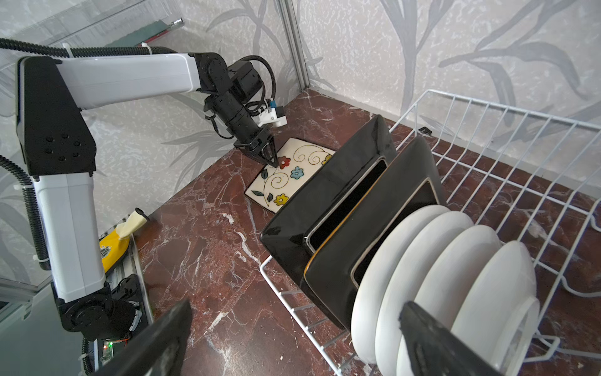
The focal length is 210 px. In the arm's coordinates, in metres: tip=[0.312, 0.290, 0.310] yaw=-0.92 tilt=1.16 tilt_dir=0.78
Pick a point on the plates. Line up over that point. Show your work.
Plates: pixel (423, 260)
Spot straight below the gripper: (347, 352)
Offset right in the image ≈ 0.093 m
Offset up in the image ≈ 0.053 m
Image right, in the arm's axes = (cos(yaw), sin(yaw)) = (cos(-0.92), sin(-0.92)) = (0.606, -0.796)
Image up, in the arm's axes = (-sin(yaw), cos(yaw)) = (0.796, 0.606)
Move = offset right × image right + offset up × image up = 0.093 × (0.606, -0.796) + 0.053 × (0.796, 0.606) = (0.099, -0.042) m
New position = tip + move = (0.312, 0.290) + (0.099, -0.042) = (0.411, 0.248) m
Distance to move = √(0.099² + (-0.042)²) = 0.108 m
Lined up to begin with (within 0.02 m)? 0.108 ≥ 0.02, so no
